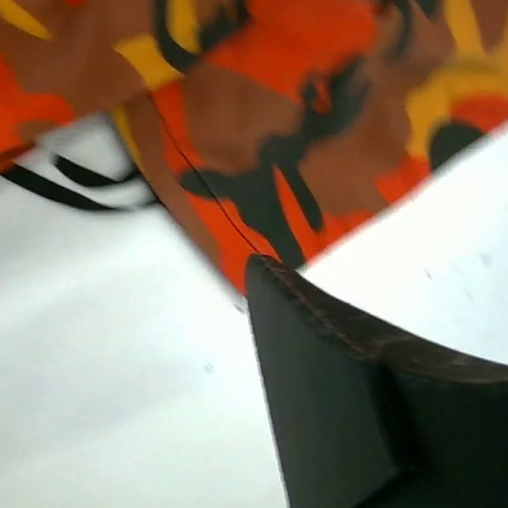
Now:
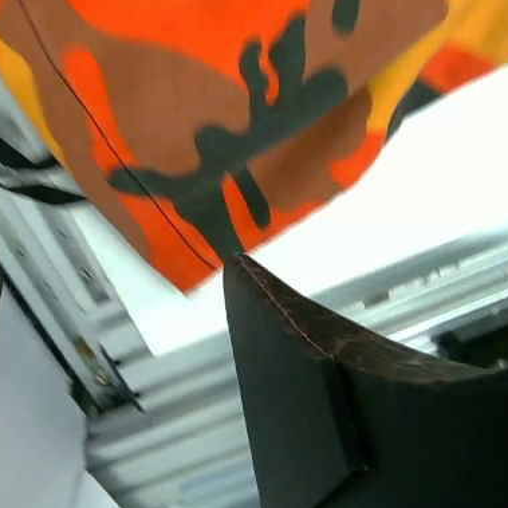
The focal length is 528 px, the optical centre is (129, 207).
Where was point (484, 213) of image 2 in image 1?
out of view
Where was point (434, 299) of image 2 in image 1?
out of view
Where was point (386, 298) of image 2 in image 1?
out of view
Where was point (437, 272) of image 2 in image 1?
out of view
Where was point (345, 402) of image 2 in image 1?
on the gripper
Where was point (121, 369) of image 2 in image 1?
out of view
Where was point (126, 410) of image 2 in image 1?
out of view
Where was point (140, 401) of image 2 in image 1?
out of view
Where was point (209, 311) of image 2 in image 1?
out of view
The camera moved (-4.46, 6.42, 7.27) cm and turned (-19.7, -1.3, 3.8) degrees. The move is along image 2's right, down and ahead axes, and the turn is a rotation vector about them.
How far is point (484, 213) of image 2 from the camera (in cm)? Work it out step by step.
In image 1: out of view, so can't triangulate
Estimated depth ≈ 27.7 cm
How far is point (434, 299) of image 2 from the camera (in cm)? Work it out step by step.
In image 1: out of view, so can't triangulate
Estimated depth ≈ 31.1 cm
